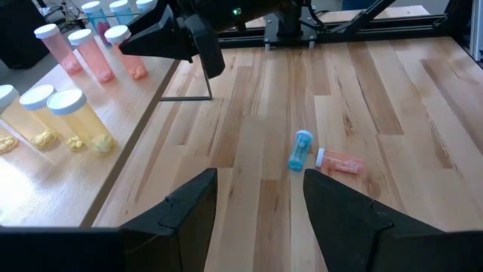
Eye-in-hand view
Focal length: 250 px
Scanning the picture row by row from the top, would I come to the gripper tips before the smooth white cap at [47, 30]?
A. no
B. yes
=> A
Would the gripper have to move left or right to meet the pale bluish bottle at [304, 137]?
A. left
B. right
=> B
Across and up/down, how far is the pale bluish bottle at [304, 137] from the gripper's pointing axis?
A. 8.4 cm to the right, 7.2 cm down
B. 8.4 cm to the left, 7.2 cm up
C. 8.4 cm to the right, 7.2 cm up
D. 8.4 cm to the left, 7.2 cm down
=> A
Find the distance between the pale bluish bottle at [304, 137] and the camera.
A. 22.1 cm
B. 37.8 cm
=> B
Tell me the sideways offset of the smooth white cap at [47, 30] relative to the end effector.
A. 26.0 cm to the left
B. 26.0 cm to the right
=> A
